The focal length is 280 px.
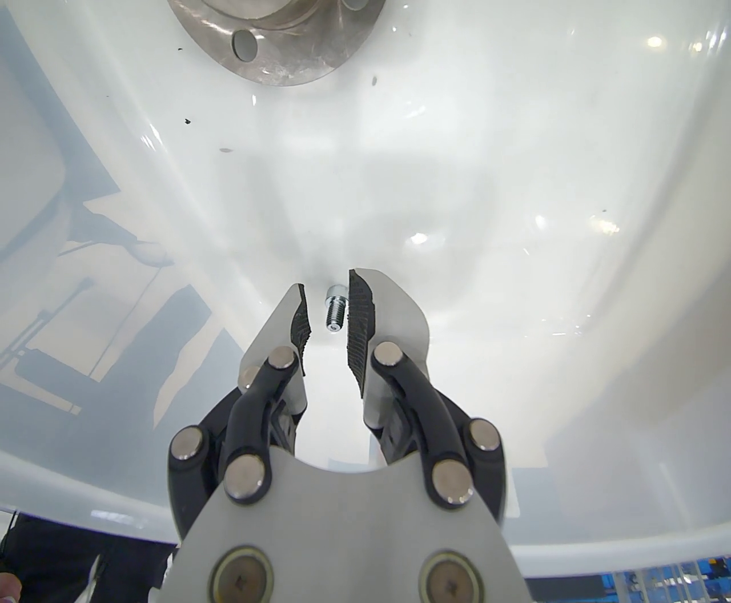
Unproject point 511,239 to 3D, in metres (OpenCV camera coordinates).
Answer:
(0.066, -0.022, 0.108)

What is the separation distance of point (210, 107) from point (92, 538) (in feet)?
2.560

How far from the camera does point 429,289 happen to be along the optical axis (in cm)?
13.2

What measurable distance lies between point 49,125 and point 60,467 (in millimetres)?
111

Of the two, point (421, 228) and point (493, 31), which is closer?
point (493, 31)

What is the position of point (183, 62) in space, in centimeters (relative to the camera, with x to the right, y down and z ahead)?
(-4.7, -6.7, 7.5)

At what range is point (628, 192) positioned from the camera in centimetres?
8.8

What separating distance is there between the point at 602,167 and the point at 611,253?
0.137 feet

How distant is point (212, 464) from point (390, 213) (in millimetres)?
96

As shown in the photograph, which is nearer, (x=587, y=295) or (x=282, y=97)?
(x=282, y=97)

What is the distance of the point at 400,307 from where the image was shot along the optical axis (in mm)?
103

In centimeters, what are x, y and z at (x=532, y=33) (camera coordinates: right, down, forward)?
(4.8, -6.8, 6.4)

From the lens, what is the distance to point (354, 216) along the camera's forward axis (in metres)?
0.107

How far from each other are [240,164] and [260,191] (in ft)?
0.037

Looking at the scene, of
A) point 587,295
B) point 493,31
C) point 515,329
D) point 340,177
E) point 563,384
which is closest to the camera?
point 493,31

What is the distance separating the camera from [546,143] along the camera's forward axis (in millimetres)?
82

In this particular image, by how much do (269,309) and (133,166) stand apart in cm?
8.4

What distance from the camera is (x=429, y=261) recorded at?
120 millimetres

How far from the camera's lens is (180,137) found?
0.091 metres

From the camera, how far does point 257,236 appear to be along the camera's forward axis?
0.118 m

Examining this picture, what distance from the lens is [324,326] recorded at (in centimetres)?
15.9

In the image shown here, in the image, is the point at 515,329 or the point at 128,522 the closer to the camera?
the point at 128,522

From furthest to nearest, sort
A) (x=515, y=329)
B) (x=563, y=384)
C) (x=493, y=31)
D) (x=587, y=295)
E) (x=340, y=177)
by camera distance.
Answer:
(x=563, y=384)
(x=515, y=329)
(x=587, y=295)
(x=340, y=177)
(x=493, y=31)
